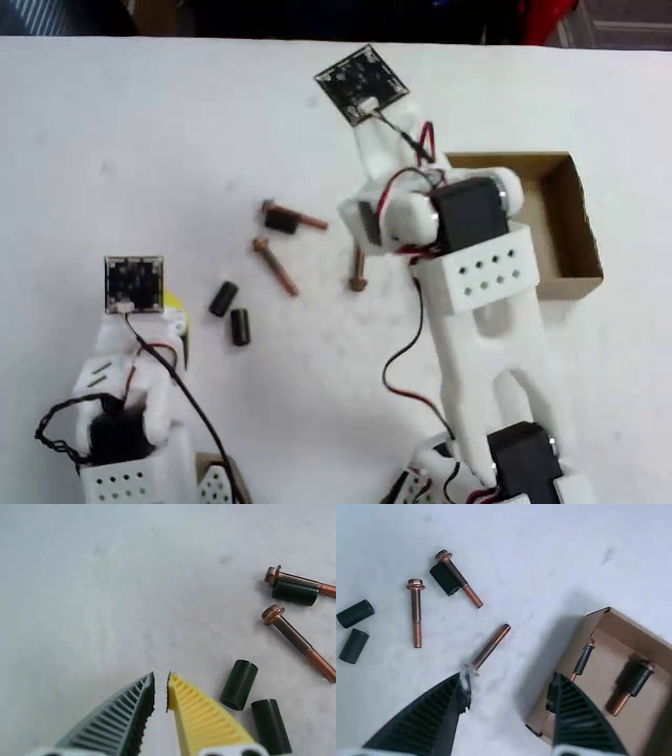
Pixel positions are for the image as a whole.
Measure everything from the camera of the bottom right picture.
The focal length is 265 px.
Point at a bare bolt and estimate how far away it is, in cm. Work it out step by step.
Location: (490, 645)
Endpoints: (473, 666), (508, 624)
Apparent size = √((508 - 473)² + (666 - 624)²) = 55 px
Actual size ≈ 6.1 cm
Depth = focal length · actual size / apparent size = 265 · 6.1 / 55 = 29.4 cm
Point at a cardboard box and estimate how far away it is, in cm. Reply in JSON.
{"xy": [632, 622], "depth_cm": 26.9}
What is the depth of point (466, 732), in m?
0.287
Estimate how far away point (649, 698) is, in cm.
31.2
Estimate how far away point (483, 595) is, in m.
0.306
